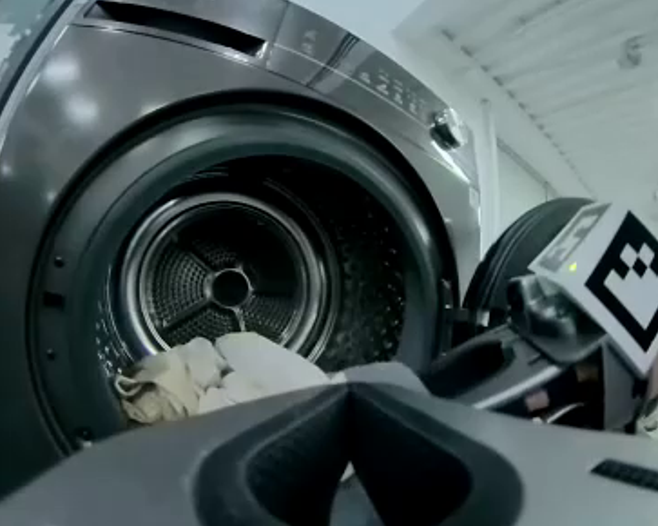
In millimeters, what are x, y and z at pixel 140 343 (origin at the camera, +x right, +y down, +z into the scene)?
(-421, 182, 540)

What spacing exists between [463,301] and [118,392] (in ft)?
1.42

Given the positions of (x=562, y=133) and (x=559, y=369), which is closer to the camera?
(x=559, y=369)

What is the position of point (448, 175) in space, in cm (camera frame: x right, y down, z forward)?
(17.2, -12.7, 36.3)

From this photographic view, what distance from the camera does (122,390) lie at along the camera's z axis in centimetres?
23.5

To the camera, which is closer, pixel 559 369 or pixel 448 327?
pixel 559 369

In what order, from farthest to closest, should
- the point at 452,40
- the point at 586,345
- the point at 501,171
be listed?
1. the point at 501,171
2. the point at 452,40
3. the point at 586,345

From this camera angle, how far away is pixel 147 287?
22.96 inches

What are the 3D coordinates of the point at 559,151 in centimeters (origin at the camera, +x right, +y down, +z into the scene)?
(295.3, -142.1, 270.2)

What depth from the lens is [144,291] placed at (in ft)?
1.89

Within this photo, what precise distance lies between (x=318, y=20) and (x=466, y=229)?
0.35m

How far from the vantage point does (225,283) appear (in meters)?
0.67

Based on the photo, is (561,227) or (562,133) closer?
(561,227)

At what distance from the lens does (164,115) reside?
0.19 metres

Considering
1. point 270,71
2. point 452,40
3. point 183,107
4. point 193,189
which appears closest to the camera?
point 183,107

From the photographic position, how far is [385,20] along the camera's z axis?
4.923ft

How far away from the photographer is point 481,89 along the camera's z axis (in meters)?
1.98

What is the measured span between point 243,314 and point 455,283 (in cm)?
52.5

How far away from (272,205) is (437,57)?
202.9 centimetres

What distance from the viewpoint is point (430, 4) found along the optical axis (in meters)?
1.28

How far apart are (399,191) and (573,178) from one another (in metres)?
4.58

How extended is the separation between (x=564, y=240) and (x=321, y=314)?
0.66 metres

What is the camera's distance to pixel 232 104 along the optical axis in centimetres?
22.6
